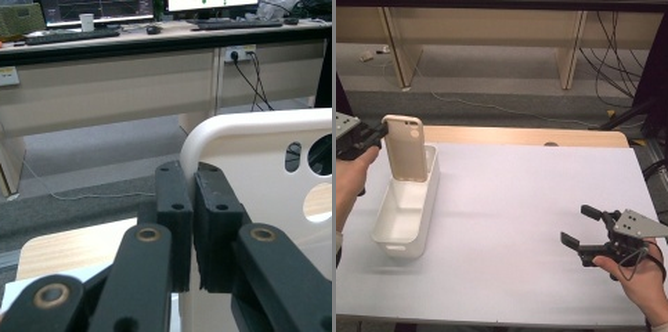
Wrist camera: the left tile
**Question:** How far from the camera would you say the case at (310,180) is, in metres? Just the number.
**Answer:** 0.166

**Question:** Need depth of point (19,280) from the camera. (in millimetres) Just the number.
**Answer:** 384

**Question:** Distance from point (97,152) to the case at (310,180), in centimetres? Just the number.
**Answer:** 196.9

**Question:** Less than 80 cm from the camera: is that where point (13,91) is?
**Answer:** No

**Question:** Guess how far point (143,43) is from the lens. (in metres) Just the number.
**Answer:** 1.119

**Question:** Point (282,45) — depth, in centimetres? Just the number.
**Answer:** 168.3

